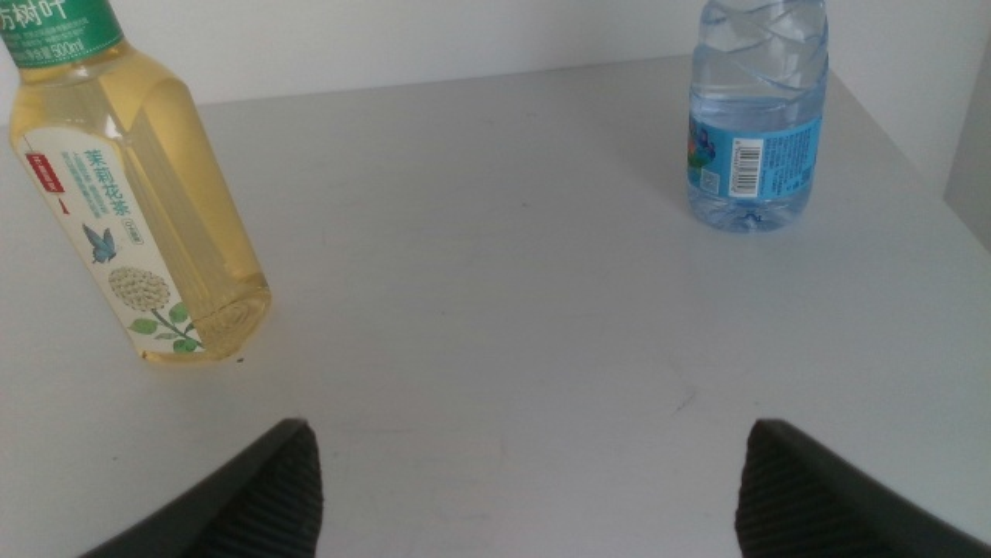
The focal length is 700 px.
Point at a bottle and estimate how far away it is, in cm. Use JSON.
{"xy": [109, 137], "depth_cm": 27.2}
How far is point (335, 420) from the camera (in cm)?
31.1
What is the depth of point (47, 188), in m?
0.284
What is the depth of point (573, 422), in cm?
29.3
